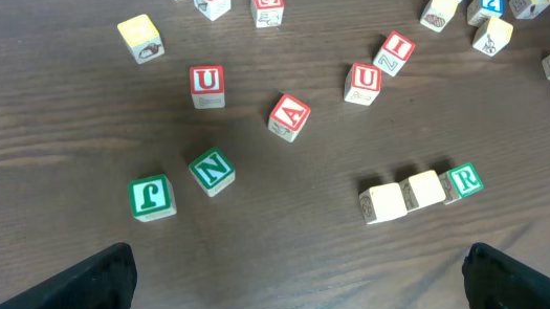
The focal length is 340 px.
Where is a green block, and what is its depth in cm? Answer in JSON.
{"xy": [212, 169], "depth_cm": 28.9}
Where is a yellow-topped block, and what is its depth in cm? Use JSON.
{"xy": [137, 28], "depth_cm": 32.4}
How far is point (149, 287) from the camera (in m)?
0.275
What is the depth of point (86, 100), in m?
0.321
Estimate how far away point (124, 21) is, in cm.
35.8
